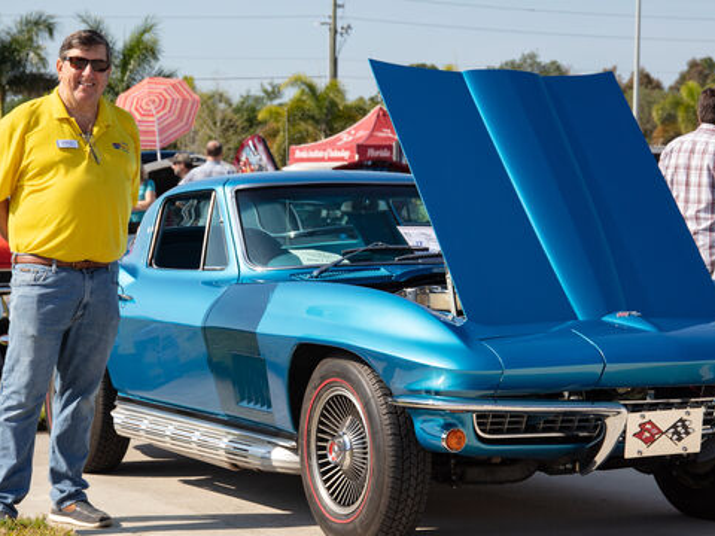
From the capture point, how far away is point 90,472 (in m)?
6.50

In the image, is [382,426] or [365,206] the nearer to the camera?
[382,426]

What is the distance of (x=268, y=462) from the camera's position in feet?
16.3

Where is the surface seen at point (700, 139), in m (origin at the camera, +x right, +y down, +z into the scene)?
(2.16, -0.81, 7.64)

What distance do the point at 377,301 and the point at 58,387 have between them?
1.51 meters

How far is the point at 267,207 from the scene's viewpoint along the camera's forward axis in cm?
580

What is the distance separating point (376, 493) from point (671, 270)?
165cm

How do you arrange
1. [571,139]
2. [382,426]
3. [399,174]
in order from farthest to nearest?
[399,174]
[571,139]
[382,426]

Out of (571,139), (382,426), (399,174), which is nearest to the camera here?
(382,426)

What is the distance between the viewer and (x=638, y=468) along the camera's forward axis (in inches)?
186

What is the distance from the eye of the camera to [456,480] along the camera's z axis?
179 inches

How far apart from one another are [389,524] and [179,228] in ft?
8.38

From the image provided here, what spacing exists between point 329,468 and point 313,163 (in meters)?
22.7

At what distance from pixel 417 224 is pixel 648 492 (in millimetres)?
1743

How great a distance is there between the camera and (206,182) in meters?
6.12

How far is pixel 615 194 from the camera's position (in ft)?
17.0

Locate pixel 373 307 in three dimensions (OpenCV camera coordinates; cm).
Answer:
(6, 14, 448)

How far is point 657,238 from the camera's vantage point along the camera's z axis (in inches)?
204

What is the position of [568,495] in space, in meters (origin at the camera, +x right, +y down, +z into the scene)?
(1.02, 1.10, 5.90)

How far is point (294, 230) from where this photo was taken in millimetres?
5733

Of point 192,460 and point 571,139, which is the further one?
point 192,460

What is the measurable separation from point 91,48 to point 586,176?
2.10 m

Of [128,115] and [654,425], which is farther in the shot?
[128,115]
